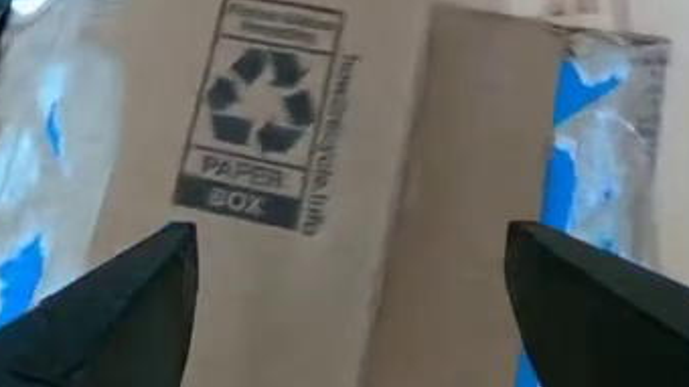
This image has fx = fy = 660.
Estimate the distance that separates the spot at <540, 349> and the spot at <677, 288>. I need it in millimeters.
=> It comes to 23 mm.
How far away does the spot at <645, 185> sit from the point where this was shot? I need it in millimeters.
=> It's 285 mm away.
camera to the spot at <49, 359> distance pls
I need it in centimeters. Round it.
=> 6 cm, roughly.
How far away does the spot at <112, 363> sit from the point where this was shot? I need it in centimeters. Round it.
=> Estimated at 7 cm.
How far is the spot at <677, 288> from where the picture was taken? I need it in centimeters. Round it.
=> The spot at <677, 288> sits about 8 cm away.
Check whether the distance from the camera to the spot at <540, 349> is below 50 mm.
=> no
